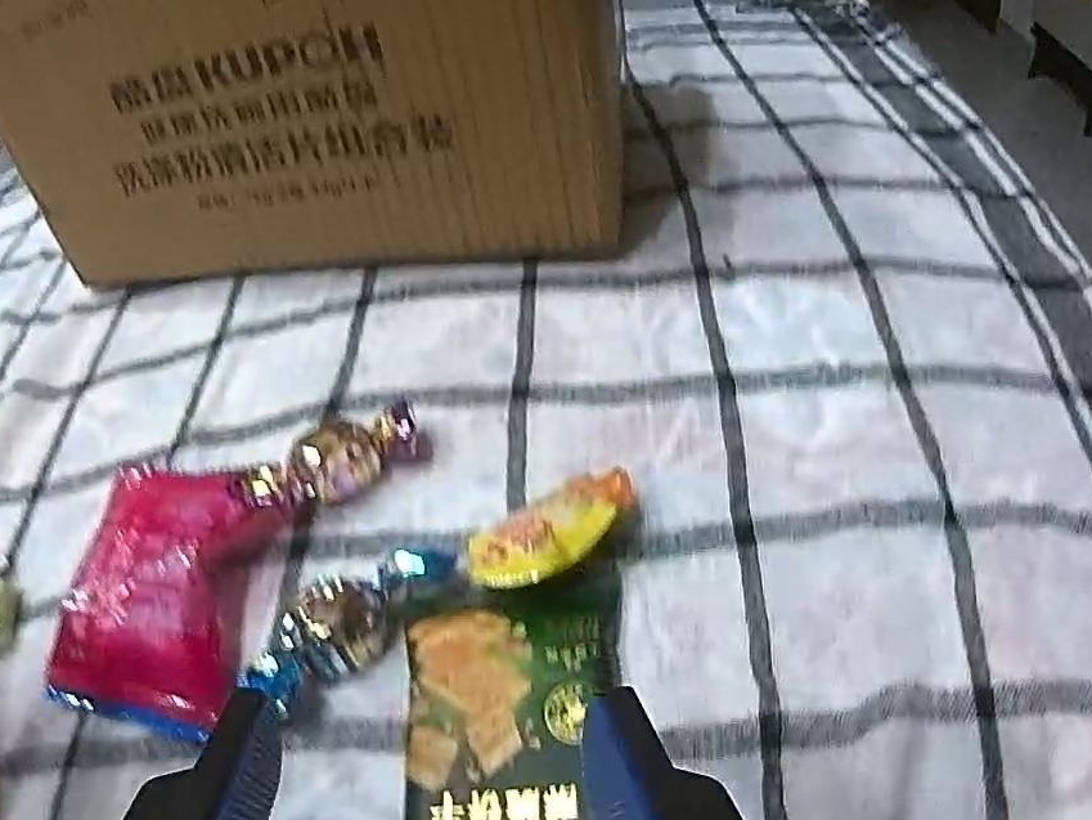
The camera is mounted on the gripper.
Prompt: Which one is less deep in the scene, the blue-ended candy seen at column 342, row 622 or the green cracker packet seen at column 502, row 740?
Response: The green cracker packet, I think.

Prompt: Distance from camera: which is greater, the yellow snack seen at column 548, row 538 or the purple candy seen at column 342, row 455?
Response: That would be the purple candy.

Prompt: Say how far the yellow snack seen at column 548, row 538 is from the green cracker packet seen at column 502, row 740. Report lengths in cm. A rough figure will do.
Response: About 5 cm apart.

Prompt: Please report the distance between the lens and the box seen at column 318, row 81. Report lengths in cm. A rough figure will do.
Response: Its depth is about 22 cm.

